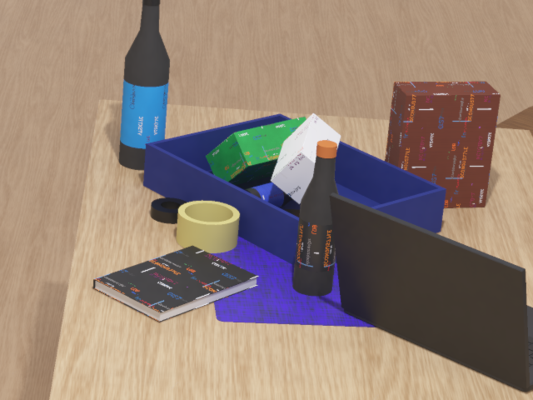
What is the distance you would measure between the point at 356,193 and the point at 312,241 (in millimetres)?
433

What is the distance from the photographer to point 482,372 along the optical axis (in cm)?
265.6

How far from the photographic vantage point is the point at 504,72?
6.142m

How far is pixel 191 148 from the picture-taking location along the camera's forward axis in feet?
10.592

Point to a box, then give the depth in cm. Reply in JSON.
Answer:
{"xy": [251, 152], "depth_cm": 314.8}

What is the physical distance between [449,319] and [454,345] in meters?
0.044

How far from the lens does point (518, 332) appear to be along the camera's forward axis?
2.563 m

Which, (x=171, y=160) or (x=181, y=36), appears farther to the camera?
(x=181, y=36)

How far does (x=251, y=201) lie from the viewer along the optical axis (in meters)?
2.991

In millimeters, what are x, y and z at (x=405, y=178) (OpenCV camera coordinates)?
(227, -35, 3144)

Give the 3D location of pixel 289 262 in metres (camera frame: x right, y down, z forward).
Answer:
(0.035, 0.095, 2.951)

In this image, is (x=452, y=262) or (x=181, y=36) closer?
(x=452, y=262)

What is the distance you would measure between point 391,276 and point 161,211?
51.0 cm

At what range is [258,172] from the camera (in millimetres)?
3211

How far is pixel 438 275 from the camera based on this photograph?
2.615 metres

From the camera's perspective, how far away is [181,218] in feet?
9.727

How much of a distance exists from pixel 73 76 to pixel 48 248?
127.7 centimetres

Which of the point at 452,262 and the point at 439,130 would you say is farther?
the point at 439,130
